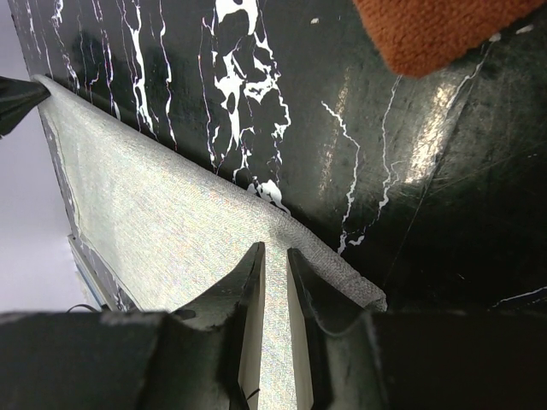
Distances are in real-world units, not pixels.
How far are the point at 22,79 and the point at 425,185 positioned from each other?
61.8 centimetres

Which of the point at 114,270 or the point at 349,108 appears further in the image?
the point at 114,270

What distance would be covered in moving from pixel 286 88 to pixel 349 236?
0.060 meters

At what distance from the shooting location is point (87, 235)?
20.90 inches

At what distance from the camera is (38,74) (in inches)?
16.81

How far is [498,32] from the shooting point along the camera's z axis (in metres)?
0.074

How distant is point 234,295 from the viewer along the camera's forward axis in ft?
0.291

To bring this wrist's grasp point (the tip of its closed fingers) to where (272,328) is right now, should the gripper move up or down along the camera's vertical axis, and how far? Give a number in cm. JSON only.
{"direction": "down", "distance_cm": 4.5}

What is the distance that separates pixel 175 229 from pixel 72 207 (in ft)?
1.390

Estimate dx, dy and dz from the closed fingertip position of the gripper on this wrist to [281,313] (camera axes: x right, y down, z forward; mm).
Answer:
(4, 33, 20)

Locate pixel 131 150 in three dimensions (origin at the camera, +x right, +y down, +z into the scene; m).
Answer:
(-0.109, -0.043, 0.248)

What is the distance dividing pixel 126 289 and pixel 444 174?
1.442ft

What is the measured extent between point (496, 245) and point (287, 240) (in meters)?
0.078

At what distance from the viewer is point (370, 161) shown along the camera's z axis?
0.357ft

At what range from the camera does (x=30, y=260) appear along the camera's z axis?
2.294ft

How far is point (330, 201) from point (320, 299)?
50mm

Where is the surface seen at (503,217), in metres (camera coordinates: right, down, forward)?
(0.058, 0.002, 0.085)

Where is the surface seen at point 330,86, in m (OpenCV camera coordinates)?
(0.018, -0.041, 0.111)

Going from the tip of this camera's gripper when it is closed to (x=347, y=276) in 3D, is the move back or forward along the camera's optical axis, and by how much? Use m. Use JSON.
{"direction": "back", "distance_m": 0.024}

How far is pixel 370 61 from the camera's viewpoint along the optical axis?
98 mm

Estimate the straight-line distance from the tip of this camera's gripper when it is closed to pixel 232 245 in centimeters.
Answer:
4.4

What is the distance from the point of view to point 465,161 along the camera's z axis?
8.7 cm

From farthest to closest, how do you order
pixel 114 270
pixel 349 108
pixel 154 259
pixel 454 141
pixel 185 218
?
1. pixel 114 270
2. pixel 154 259
3. pixel 185 218
4. pixel 349 108
5. pixel 454 141

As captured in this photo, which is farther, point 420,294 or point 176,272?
point 176,272

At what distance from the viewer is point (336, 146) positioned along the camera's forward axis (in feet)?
0.383

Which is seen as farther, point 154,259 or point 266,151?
point 154,259

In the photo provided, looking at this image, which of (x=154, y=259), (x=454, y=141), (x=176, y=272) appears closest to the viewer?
(x=454, y=141)
